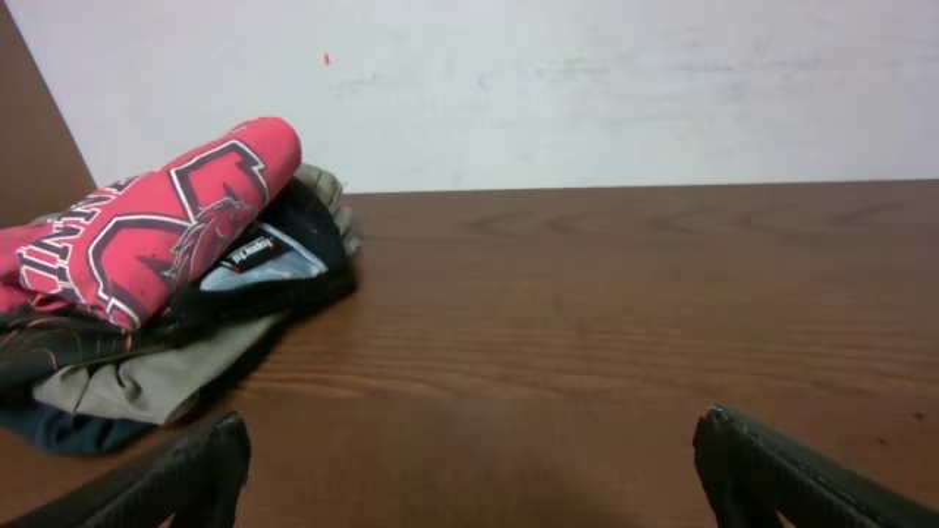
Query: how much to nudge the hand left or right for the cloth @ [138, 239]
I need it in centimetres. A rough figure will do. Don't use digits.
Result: Twenty centimetres left
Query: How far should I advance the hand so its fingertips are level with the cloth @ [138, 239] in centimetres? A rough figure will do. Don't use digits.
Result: Nineteen centimetres
